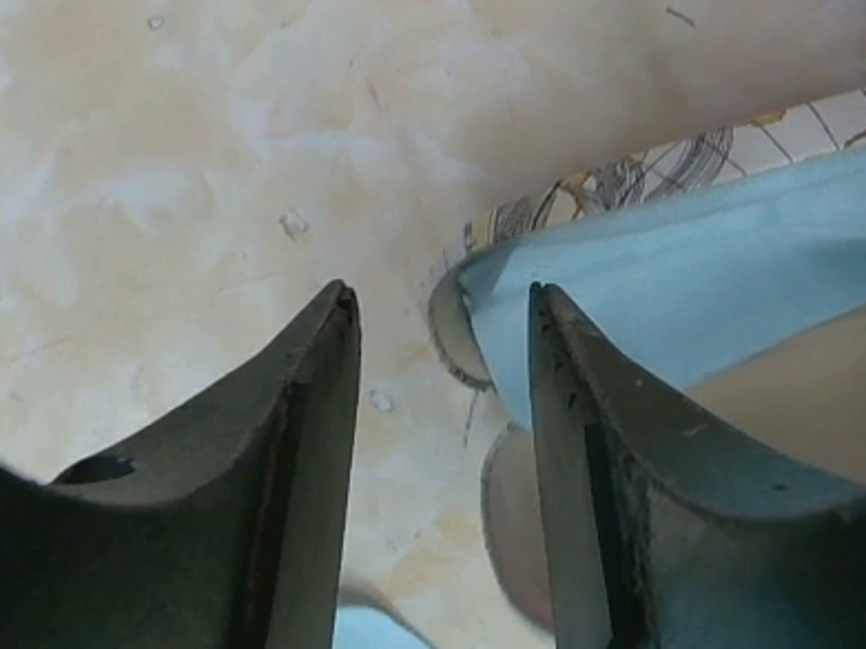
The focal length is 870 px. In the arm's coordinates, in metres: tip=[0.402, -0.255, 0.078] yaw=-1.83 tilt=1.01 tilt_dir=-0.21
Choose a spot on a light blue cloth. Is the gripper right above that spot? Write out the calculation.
Light blue cloth: pixel (696, 282)
Where the gripper would land: (467, 309)
Gap right in the image ≈ 0.051 m
Gap up in the image ≈ 0.005 m
Image right, in the arm's axes = (cos(yaw), sin(yaw)) = (cos(-1.83), sin(-1.83)) = (-0.256, -0.967)
Image up, in the arm's axes = (-sin(yaw), cos(yaw)) = (0.967, -0.256)
Move = gap right * image right + gap up * image up = 0.051 * (-0.256, -0.967) + 0.005 * (0.967, -0.256) = (-0.008, -0.051) m
New position = tip + move = (0.402, -0.255) + (-0.008, -0.051) = (0.394, -0.306) m
Distance to move = sqrt((-0.008)^2 + (-0.051)^2) = 0.052 m
Lined up (within 0.02 m)? 0.052 >= 0.02, so no
